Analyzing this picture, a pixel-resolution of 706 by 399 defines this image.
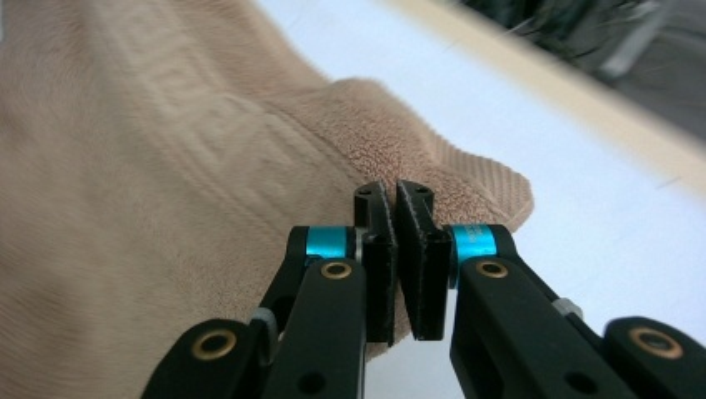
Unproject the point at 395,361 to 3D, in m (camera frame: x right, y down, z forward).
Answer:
(0.022, 0.082, 0.182)

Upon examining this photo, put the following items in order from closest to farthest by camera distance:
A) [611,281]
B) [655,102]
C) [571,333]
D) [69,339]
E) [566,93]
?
[571,333], [69,339], [611,281], [566,93], [655,102]

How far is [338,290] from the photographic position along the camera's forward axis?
66 mm

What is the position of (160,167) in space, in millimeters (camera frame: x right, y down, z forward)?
(-102, -17, 191)

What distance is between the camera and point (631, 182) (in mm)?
248

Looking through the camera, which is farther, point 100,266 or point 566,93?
point 566,93

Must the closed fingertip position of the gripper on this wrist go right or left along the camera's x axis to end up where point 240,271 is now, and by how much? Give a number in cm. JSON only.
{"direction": "left", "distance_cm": 6.1}

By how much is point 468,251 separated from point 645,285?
194 millimetres

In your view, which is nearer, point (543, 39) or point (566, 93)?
point (566, 93)

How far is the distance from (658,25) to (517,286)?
1884mm

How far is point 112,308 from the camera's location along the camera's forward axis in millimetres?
172

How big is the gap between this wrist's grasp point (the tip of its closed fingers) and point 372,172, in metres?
0.028

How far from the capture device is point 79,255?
0.186 m

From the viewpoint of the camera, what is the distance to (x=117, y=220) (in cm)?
19.3

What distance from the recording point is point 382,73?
30.3 cm

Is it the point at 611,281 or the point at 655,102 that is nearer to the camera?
the point at 611,281

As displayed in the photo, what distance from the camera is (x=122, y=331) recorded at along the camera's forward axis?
16.7 centimetres

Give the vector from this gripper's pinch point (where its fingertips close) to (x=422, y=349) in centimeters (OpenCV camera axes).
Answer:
(2.7, 7.1, 7.3)

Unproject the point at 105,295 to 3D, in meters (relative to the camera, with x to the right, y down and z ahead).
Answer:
(-0.121, 0.047, 0.176)

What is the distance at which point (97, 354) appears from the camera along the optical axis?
161 mm

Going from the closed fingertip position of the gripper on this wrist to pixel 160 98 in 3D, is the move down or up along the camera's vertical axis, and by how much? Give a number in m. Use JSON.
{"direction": "up", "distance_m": 0.063}

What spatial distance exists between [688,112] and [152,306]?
64.76 inches

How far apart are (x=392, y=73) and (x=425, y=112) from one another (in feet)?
0.165

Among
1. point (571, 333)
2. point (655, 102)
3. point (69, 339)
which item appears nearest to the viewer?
point (571, 333)

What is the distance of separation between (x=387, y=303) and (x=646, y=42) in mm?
1786

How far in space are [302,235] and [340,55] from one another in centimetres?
26.3

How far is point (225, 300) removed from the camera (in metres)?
0.165
